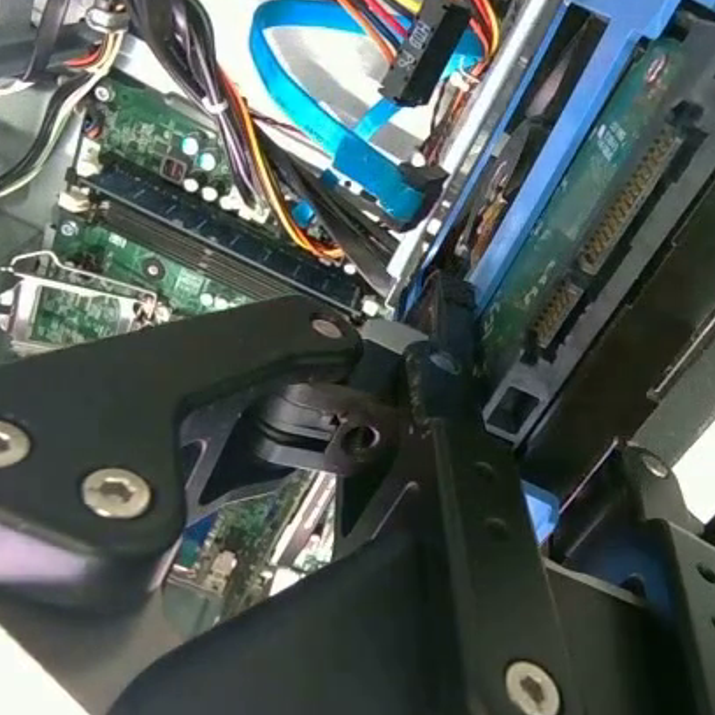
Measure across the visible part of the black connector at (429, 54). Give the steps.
Real size: about 1.1 cm
Opposite edges: (404, 41), (446, 63)
Apparent size = sqrt((446 - 404)^2 + (63 - 41)^2) = 47 px
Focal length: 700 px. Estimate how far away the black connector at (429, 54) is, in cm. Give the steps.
Distance = focal length * real size / apparent size = 700 * 1.1 / 47 = 16.4 cm
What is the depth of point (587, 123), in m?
0.13
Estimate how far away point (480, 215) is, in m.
0.17
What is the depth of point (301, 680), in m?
0.06
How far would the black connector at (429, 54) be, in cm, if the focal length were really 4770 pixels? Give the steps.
Distance = focal length * real size / apparent size = 4770 * 1.1 / 47 = 111.6 cm
